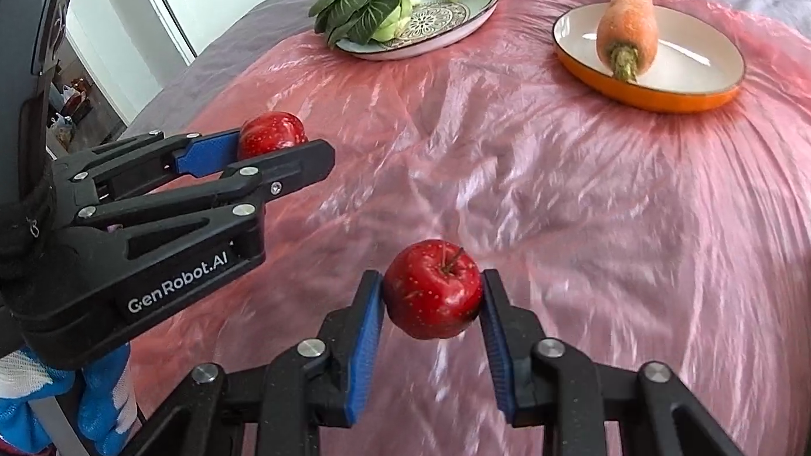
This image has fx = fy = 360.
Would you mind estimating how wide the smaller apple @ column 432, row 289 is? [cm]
Approx. 2.9 centimeters.
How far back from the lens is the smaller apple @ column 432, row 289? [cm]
Approx. 9.8 centimeters.
